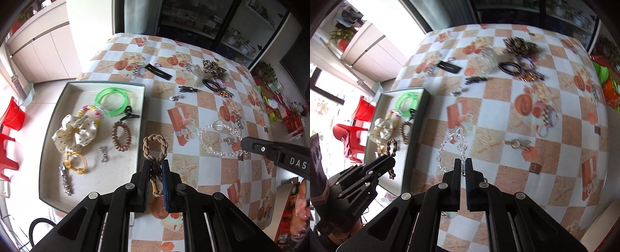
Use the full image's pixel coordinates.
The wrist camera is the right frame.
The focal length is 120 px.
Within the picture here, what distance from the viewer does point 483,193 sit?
2.75 inches

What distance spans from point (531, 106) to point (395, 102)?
0.39m

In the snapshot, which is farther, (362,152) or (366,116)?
(366,116)

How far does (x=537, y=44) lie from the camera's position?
0.802 ft

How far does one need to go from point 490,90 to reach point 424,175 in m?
0.25

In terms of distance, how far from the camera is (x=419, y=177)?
10.40 inches

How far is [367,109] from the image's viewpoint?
1.16 metres

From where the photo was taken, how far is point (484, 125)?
0.803ft

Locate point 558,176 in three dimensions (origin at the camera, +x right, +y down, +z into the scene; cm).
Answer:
(19.5, 9.0, 16.9)

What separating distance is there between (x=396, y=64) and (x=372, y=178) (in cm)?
123.3

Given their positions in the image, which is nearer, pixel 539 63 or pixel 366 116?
pixel 539 63

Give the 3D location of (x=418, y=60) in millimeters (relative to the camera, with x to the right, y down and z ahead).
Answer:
(-167, -276, 375)

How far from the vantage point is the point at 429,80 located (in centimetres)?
32.8

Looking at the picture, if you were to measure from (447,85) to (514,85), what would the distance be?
0.557ft

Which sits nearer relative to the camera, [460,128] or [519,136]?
[519,136]

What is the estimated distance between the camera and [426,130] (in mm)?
287

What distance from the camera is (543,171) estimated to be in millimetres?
185

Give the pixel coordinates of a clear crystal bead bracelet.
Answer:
[452,149]
